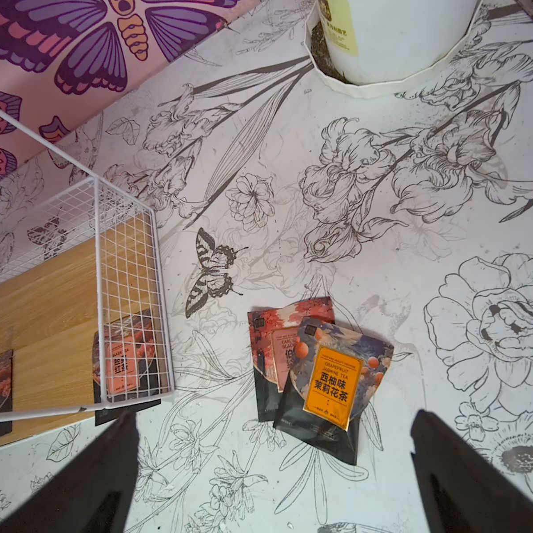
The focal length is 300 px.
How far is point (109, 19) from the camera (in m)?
0.384
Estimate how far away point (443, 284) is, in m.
0.241
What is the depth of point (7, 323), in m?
0.386
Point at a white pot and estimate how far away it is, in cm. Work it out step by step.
Pixel: (387, 37)
Edge pixels: (327, 42), (457, 42)
Size in pixels = 457 - 327 = 130 px
Actual size: about 11.3 cm
Distance = focal length * actual size / size in pixels = 300 * 11.3 / 130 = 26.1 cm
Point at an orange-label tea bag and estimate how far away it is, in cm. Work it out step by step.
Pixel: (337, 367)
Edge pixels: (311, 383), (355, 393)
Size in pixels = sqrt((355 - 311)^2 + (393 - 383)^2) = 45 px
Actual size: about 3.5 cm
Distance = focal length * actual size / size in pixels = 300 * 3.5 / 45 = 23.3 cm
